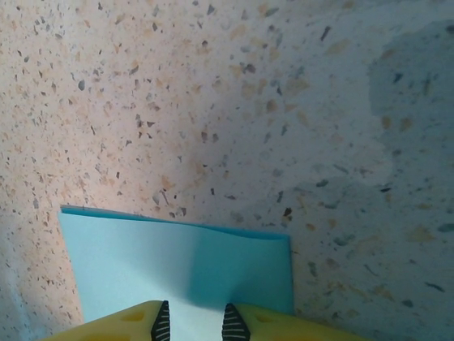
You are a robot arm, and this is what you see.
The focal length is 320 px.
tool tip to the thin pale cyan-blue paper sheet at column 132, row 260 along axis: 0.9 inches.
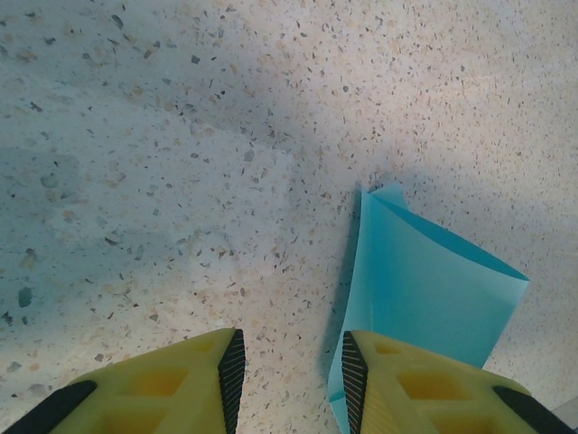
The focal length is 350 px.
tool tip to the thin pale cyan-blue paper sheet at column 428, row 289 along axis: 2.6 inches.
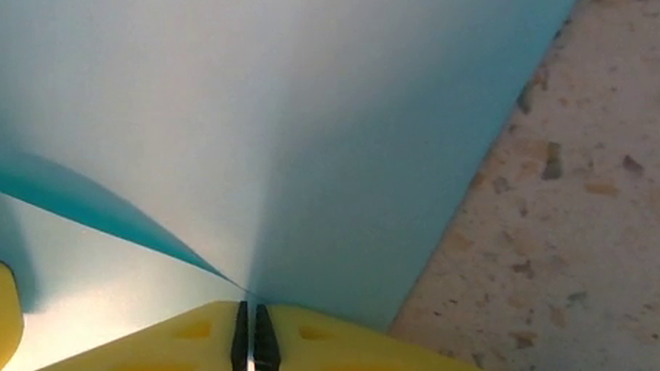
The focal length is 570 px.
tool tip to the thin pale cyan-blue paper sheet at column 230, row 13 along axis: 0.5 inches.
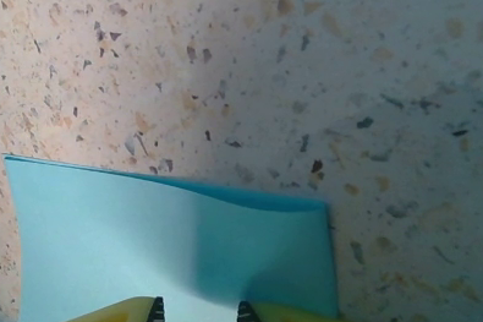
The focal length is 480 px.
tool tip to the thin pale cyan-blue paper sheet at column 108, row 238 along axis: 0.9 inches.
